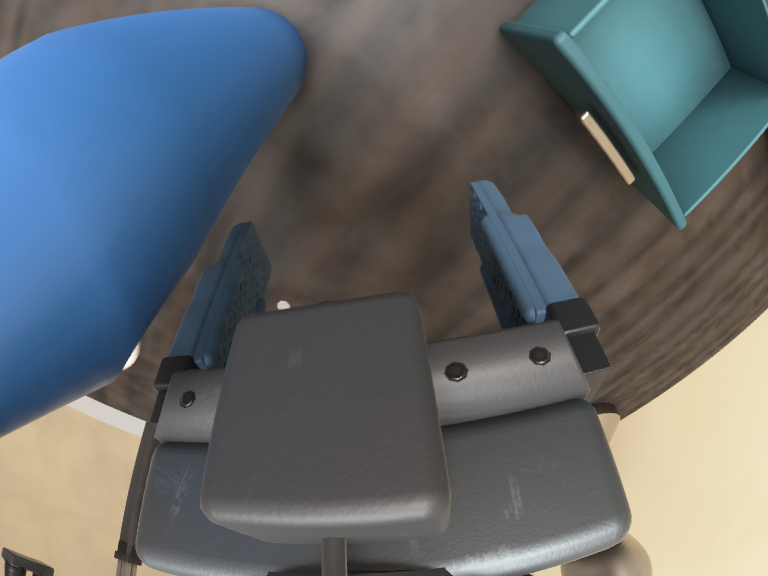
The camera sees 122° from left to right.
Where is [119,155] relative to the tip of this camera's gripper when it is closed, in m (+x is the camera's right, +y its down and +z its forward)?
(-0.025, 0.010, -0.121)

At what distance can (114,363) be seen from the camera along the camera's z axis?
0.136ft

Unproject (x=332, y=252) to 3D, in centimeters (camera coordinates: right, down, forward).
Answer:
(-3.5, -2.4, 24.5)

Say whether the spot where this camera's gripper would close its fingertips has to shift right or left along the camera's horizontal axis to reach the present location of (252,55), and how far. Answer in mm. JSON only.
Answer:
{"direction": "left", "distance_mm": 27}

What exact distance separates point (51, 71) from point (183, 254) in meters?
0.04

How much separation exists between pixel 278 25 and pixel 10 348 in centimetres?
14.9

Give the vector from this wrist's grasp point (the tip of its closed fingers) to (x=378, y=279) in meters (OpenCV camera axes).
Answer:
(0.005, 0.021, 0.109)

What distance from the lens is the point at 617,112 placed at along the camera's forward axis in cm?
11.7

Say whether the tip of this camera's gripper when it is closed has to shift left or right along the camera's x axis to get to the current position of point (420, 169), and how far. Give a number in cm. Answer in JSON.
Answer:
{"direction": "right", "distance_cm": 3.1}

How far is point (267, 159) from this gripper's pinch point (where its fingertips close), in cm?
8.5

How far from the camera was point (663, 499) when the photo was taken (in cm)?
47.8

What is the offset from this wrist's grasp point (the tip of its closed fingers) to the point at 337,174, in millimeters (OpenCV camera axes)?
(-19, -40, 49)

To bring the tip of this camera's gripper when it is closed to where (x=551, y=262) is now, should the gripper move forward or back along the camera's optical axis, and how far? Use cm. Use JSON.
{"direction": "back", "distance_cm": 5.5}

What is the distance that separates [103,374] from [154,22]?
0.07 m

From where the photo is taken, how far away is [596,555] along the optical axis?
1.088 ft

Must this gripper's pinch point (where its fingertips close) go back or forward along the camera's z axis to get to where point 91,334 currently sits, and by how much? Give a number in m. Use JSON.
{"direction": "back", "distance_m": 0.121}

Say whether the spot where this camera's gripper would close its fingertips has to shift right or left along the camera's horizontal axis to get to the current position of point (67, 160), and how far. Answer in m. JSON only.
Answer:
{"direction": "left", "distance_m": 0.027}

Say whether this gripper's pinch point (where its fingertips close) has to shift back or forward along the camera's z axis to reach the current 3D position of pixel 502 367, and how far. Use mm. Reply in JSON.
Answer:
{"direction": "back", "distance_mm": 88}

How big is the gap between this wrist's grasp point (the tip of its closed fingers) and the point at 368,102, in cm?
7.5

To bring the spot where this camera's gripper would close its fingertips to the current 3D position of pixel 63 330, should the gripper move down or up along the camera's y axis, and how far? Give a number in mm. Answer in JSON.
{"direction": "down", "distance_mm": 32}
